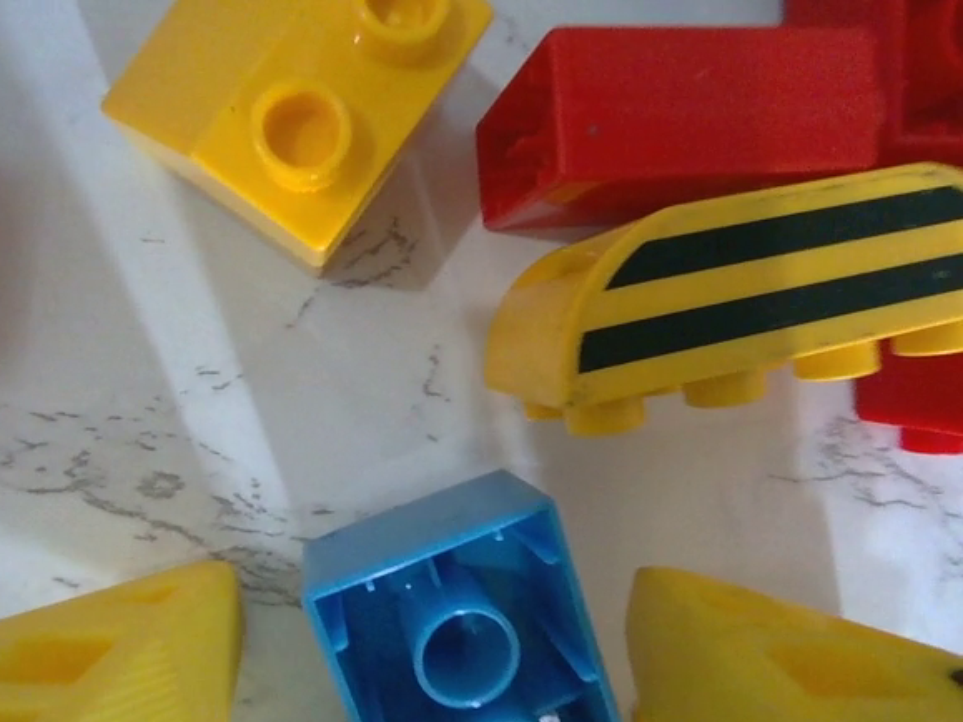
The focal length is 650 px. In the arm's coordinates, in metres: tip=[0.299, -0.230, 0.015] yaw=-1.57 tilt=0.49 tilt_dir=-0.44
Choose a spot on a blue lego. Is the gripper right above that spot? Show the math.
Blue lego: pixel (473, 666)
Spot straight below the gripper: (435, 599)
Gap right in the picture: about 0.002 m
Gap up in the picture: about -0.004 m
Picture right, in the arm's axes = (cos(yaw), sin(yaw)) = (cos(-1.57), sin(-1.57)) = (0.001, -1.000)
Picture up, in the arm's axes = (-sin(yaw), cos(yaw)) = (1.000, 0.001)
Move = gap right * picture right + gap up * picture up = 0.002 * (0.001, -1.000) + (-0.004) * (1.000, 0.001) = (-0.004, -0.002) m
Goal = tip + move = (0.299, -0.230) + (-0.004, -0.002) = (0.295, -0.232) m
Length of the move = sqrt((-0.004)^2 + (-0.002)^2) = 0.004 m
Lined up (within 0.02 m)? 0.004 < 0.02, so yes
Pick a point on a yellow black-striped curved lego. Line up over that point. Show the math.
Yellow black-striped curved lego: pixel (747, 300)
Spot straight below the gripper: (435, 599)
Gap right in the picture: about 0.029 m
Gap up in the picture: about 0.042 m
Picture right, in the arm's axes = (cos(yaw), sin(yaw)) = (cos(-1.57), sin(-1.57)) = (0.001, -1.000)
Picture up, in the arm's axes = (-sin(yaw), cos(yaw)) = (1.000, 0.001)
Move = gap right * picture right + gap up * picture up = 0.029 * (0.001, -1.000) + 0.042 * (1.000, 0.001) = (0.042, -0.029) m
Goal = tip + move = (0.299, -0.230) + (0.042, -0.029) = (0.341, -0.259) m
Length of the move = sqrt(0.042^2 + (-0.029)^2) = 0.051 m
Lined up before the move (within 0.02 m)? 0.051 >= 0.02, so no
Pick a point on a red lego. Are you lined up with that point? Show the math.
Red lego: pixel (672, 117)
Spot straight below the gripper: (435, 599)
Gap right in the picture: about 0.019 m
Gap up in the picture: about 0.061 m
Picture right, in the arm's axes = (cos(yaw), sin(yaw)) = (cos(-1.57), sin(-1.57)) = (0.001, -1.000)
Picture up, in the arm's axes = (-sin(yaw), cos(yaw)) = (1.000, 0.001)
Move = gap right * picture right + gap up * picture up = 0.019 * (0.001, -1.000) + 0.061 * (1.000, 0.001) = (0.061, -0.019) m
Goal = tip + move = (0.299, -0.230) + (0.061, -0.019) = (0.360, -0.249) m
Length of the move = sqrt(0.061^2 + (-0.019)^2) = 0.064 m
Lined up (within 0.02 m)? 0.064 >= 0.02, so no
